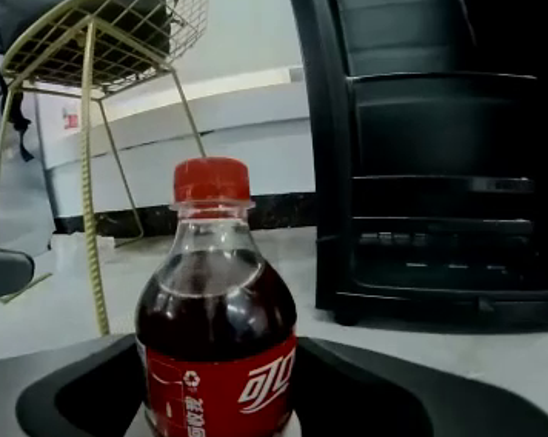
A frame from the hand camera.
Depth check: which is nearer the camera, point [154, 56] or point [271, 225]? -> That would be point [154, 56].
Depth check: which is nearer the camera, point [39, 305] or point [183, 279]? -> That would be point [183, 279].
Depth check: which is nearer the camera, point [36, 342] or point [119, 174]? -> That would be point [36, 342].
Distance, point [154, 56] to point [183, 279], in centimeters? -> roughly 46.1 centimetres
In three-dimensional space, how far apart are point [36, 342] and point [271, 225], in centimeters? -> That's roughly 59.0 centimetres.
